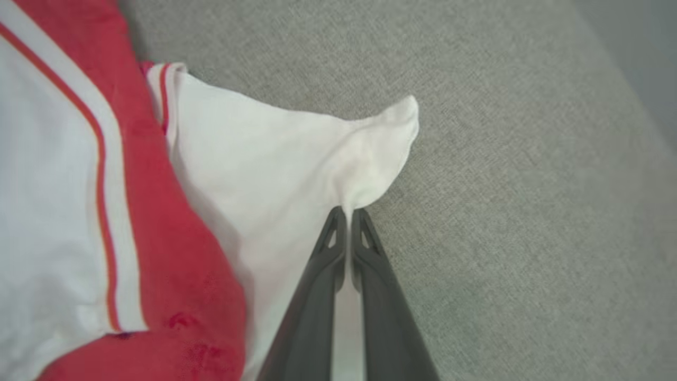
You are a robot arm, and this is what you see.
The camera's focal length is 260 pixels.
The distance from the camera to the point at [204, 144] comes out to 12 cm.
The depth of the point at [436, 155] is 13 cm.
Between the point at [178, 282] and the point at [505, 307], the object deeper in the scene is the point at [505, 307].
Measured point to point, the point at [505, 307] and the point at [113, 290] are 18 cm apart.
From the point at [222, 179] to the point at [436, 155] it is 10 cm.
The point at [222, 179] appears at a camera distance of 12 cm.
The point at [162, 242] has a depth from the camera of 10 cm.
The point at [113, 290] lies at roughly 10 cm from the camera.
